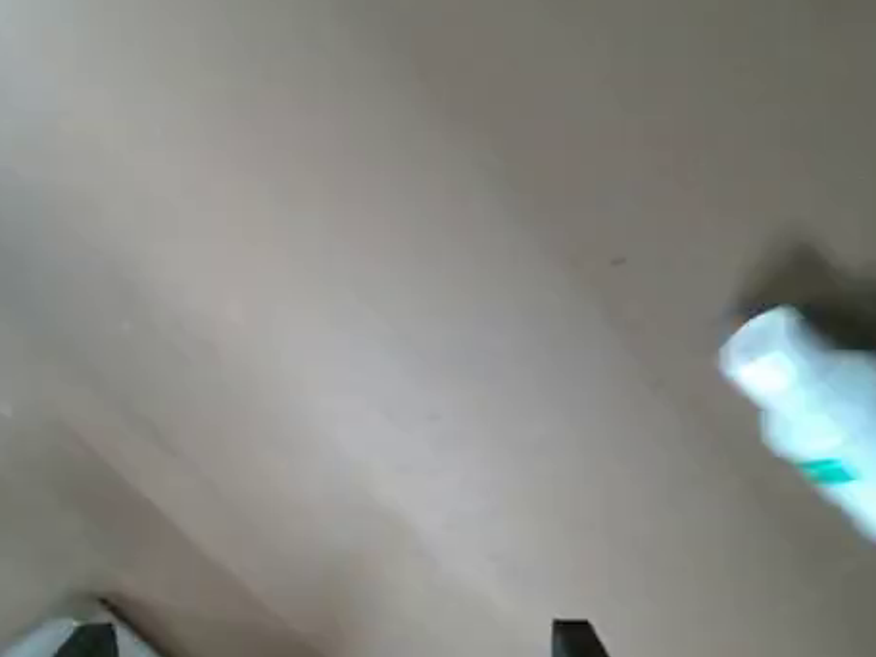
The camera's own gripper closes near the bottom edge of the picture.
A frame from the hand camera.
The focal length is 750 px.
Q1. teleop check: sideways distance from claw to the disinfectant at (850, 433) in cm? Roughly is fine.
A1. right by 17 centimetres

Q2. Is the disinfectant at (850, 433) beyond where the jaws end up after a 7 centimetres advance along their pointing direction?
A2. yes

